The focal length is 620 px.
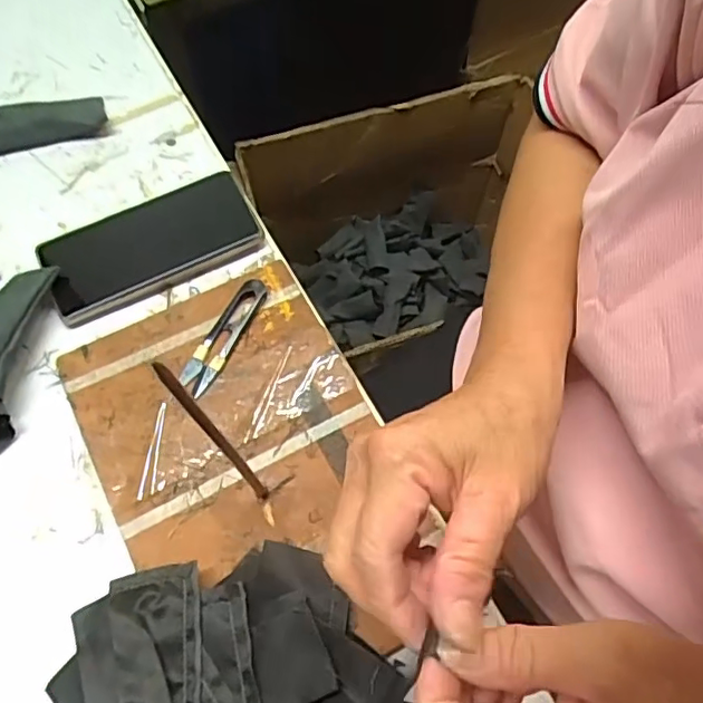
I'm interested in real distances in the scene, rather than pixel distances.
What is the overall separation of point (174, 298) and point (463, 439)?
1.013 ft

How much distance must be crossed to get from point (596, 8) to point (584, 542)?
27.1cm

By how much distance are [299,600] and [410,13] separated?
0.792 meters

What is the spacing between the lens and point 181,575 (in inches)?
14.11

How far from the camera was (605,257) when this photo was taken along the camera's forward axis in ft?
0.872

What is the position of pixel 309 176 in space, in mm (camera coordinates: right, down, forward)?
(-64, -269, 956)

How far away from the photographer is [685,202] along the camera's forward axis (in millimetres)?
233

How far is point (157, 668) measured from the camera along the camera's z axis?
1.106ft

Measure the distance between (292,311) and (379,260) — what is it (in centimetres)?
62.4

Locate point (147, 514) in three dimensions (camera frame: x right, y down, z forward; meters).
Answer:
(-0.128, 0.103, 0.391)

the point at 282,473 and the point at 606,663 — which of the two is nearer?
the point at 606,663

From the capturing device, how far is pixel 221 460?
404 millimetres

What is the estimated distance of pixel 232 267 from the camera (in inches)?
18.58

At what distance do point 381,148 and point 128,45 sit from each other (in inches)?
18.03

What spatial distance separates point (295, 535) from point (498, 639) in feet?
0.660

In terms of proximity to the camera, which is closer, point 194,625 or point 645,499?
point 645,499

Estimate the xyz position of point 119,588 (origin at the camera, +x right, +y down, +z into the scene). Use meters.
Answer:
(-0.135, 0.138, 0.362)

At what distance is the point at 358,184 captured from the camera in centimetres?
101.1

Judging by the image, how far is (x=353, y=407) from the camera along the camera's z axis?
1.385 ft

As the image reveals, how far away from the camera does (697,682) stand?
0.633 ft

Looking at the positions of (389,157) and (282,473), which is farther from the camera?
(389,157)

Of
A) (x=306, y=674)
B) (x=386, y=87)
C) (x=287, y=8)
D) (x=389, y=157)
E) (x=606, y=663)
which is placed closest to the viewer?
(x=606, y=663)

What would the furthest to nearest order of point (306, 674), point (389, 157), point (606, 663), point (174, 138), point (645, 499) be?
point (389, 157) → point (174, 138) → point (306, 674) → point (645, 499) → point (606, 663)
